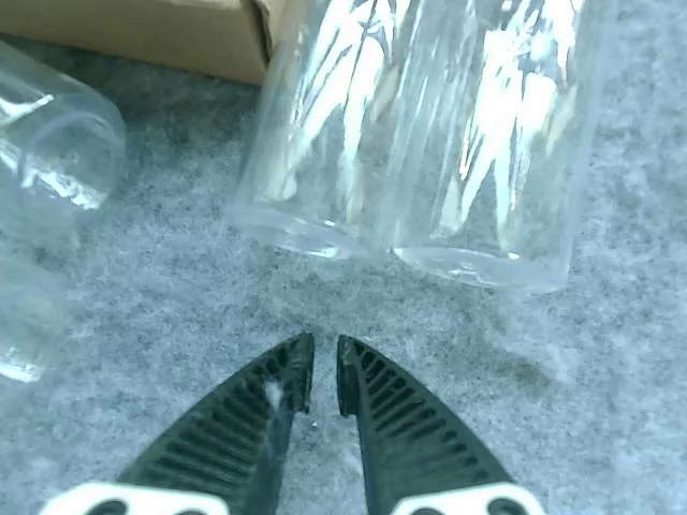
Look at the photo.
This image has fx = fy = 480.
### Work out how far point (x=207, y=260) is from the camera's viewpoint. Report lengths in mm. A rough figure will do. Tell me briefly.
The camera is 141 millimetres from point (x=207, y=260).

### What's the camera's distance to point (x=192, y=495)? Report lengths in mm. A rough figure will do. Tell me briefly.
Estimated at 76 millimetres.

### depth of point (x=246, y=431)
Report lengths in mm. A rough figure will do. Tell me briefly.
About 92 millimetres from the camera.

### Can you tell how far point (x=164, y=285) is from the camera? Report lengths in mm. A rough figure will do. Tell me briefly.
140 millimetres, roughly.

